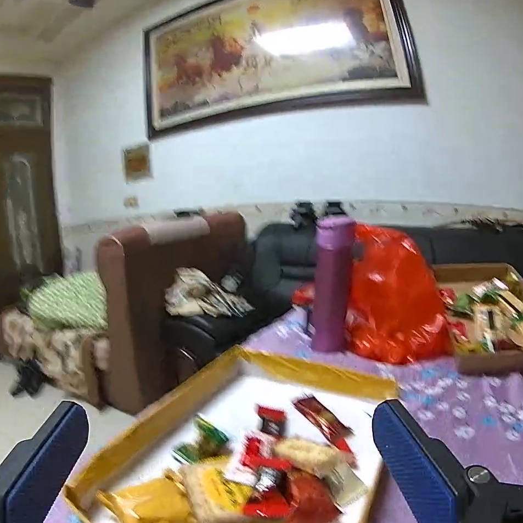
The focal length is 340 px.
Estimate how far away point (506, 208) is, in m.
1.28
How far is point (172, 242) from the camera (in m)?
1.54
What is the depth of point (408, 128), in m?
1.45
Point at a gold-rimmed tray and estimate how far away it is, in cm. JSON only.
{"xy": [290, 369], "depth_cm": 44.6}
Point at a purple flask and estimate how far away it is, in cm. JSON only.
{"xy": [330, 285], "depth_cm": 52.3}
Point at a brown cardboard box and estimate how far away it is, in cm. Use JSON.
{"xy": [515, 358], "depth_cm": 36.4}
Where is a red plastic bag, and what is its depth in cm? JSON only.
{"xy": [394, 301], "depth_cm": 49.3}
